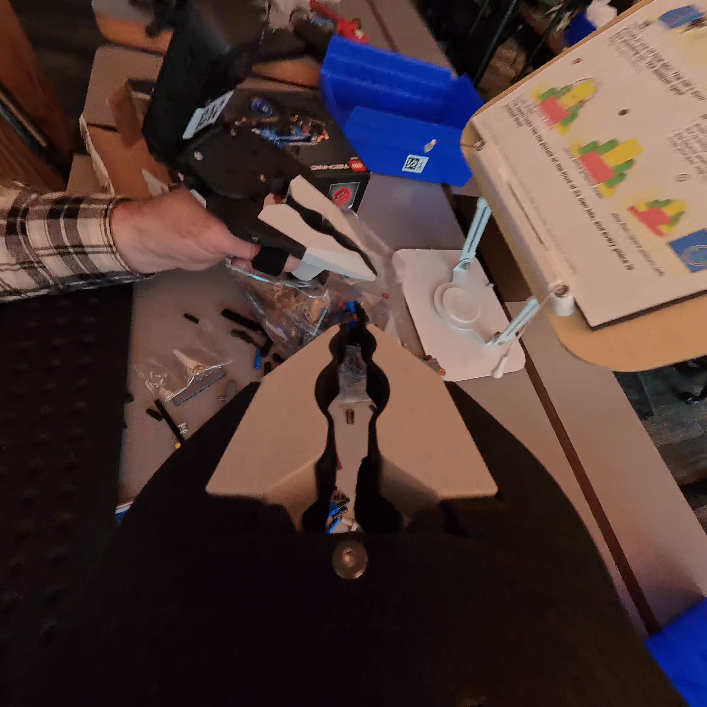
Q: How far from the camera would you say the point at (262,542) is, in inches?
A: Around 2.0 in.
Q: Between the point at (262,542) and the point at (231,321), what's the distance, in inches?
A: I'd say 13.1 in.
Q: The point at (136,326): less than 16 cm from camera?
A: no
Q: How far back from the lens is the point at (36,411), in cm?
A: Close to 24.5 cm.
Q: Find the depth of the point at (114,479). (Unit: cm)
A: Estimated at 24.8 cm.
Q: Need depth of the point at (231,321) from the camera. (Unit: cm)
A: About 34.9 cm from the camera.
